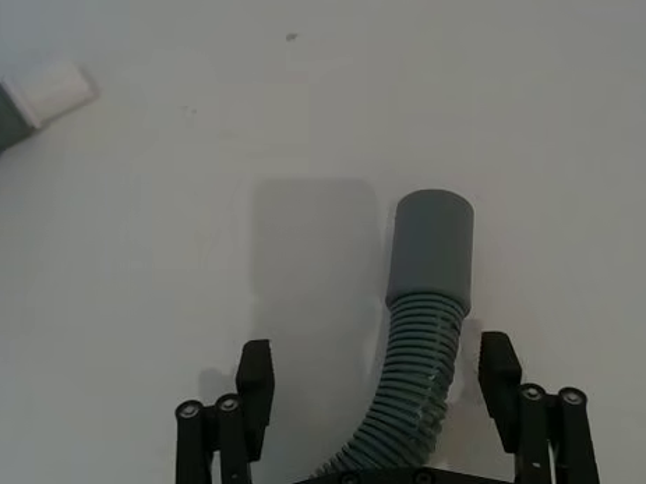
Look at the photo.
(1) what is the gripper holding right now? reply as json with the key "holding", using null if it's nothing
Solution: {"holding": null}
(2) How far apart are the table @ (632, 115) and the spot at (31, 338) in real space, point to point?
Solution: 9.5 inches
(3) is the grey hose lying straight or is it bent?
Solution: it's bent, curving off toward the bottom left.
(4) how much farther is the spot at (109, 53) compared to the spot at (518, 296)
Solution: 2.9 inches
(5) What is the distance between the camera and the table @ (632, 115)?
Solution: 8.5 inches
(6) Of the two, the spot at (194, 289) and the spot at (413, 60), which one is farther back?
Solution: the spot at (413, 60)
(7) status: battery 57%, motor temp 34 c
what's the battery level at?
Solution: 57%
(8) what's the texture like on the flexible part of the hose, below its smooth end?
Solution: ribbed, with ridges running around it
